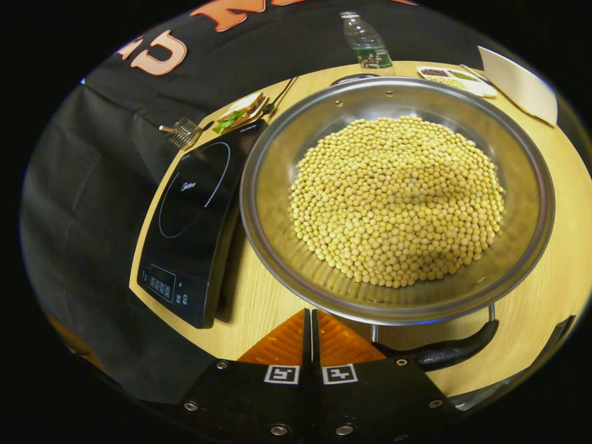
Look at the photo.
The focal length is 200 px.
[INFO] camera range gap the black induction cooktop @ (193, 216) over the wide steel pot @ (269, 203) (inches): 1.7
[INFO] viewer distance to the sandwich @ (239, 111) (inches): 15.2
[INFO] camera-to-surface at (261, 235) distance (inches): 7.0
